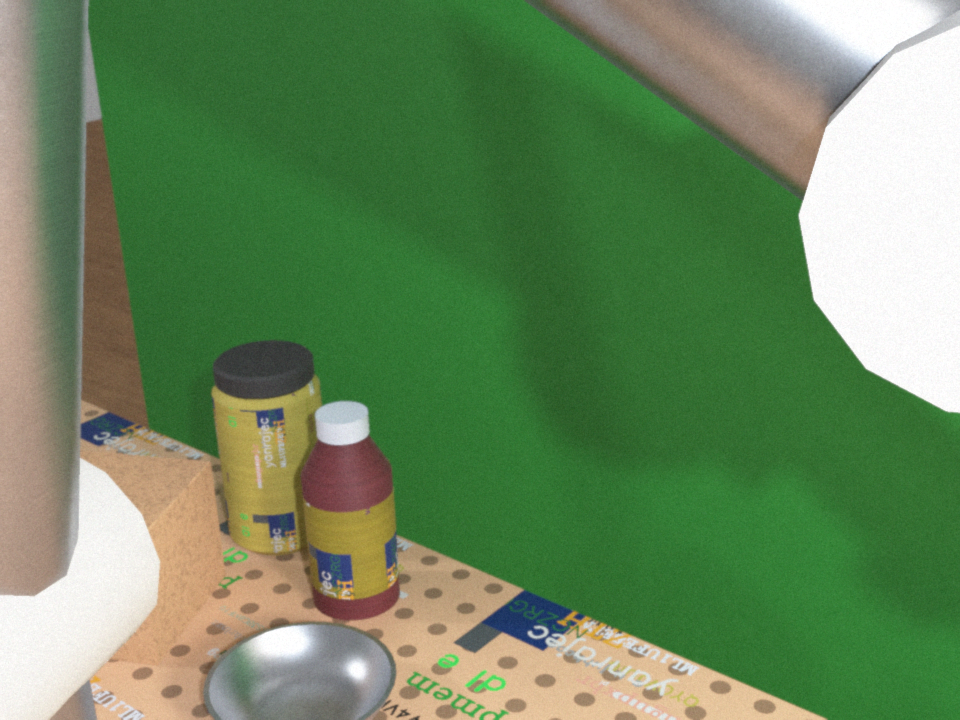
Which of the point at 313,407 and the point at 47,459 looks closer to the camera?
the point at 47,459

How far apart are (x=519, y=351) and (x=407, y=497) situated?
0.202m

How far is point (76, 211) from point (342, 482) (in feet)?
1.083

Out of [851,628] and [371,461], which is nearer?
[371,461]

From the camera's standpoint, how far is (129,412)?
2.900m

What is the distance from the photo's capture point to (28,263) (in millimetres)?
387

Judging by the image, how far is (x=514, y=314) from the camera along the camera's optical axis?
2.929ft

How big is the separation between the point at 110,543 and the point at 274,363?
301 millimetres

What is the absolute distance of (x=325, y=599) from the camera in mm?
742

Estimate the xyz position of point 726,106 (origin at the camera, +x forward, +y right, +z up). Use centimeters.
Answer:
(31.4, 6.2, 6.4)

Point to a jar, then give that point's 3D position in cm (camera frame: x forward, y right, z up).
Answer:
[265, 441], at (77.1, -13.2, -5.0)

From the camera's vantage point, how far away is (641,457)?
33.88 inches

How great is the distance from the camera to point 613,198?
2.639 ft

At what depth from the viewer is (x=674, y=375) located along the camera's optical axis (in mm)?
819

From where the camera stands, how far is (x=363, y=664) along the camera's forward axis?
68.2 centimetres

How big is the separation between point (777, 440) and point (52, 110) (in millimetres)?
532

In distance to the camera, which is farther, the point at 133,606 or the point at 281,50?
the point at 281,50

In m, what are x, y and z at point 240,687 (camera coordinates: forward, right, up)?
(0.671, -0.128, -0.175)
